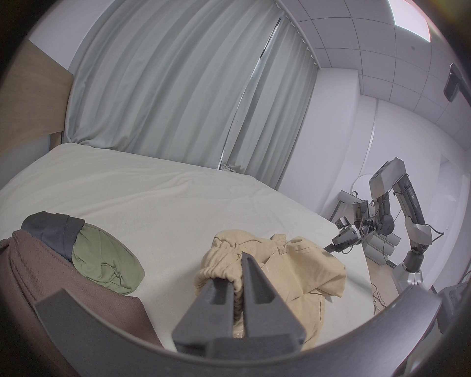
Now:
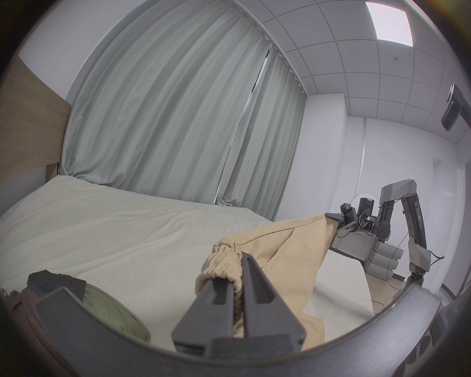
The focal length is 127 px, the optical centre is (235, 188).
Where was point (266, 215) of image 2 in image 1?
[270, 183]
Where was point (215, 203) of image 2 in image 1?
[219, 168]
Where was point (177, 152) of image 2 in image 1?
[182, 114]
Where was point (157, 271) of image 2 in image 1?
[159, 215]
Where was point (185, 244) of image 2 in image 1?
[189, 195]
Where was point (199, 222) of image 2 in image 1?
[203, 180]
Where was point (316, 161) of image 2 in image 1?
[324, 135]
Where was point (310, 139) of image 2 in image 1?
[319, 112]
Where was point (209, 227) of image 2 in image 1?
[212, 185]
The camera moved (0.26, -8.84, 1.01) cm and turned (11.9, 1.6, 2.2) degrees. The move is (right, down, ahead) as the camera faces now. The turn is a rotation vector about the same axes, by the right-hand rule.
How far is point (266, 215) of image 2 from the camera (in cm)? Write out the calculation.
Match in image 1: (270, 183)
Lens distortion: small
With the camera's turn undone = (270, 183) rotated by (-11.9, -1.6, -2.2) degrees = (267, 208)
Disparity in y = 208 - 215 = -7 px, too small to triangulate
Estimated depth: about 205.7 cm
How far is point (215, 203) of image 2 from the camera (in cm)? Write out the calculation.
Match in image 1: (219, 168)
Lens distortion: small
With the camera's turn undone = (219, 168) rotated by (-11.9, -1.6, -2.2) degrees = (215, 195)
Disparity in y = 195 - 203 = -8 px, too small to triangulate
Estimated depth: about 143.4 cm
